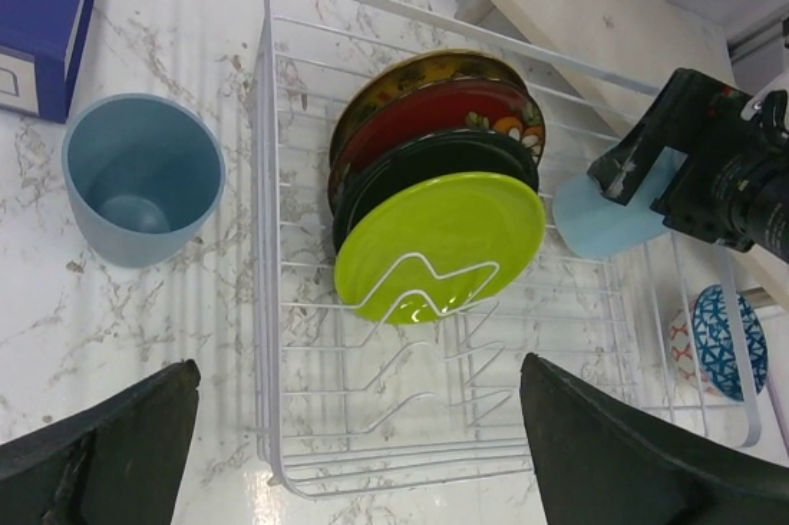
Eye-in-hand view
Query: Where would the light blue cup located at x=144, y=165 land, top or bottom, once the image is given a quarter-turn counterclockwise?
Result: bottom
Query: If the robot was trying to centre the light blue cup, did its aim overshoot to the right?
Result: yes
